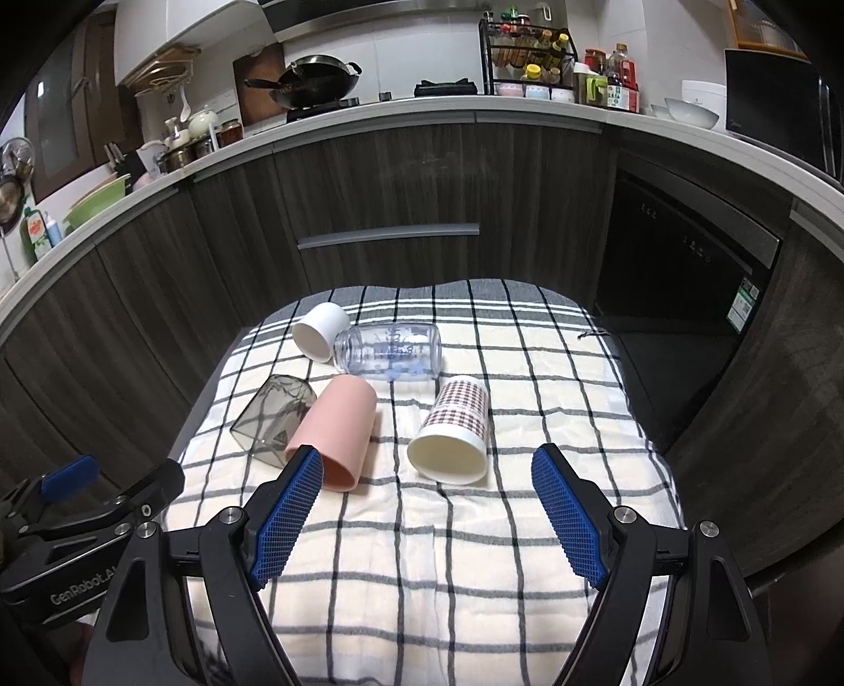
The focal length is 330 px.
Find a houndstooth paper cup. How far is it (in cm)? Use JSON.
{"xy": [447, 451], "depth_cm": 26.9}
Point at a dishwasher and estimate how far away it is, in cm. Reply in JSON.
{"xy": [687, 265], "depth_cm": 46.5}
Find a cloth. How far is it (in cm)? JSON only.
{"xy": [411, 580], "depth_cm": 22.8}
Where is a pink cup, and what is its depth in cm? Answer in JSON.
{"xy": [338, 422], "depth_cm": 28.5}
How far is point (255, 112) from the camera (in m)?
1.008
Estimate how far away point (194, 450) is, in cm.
33.5
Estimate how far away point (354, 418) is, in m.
0.299
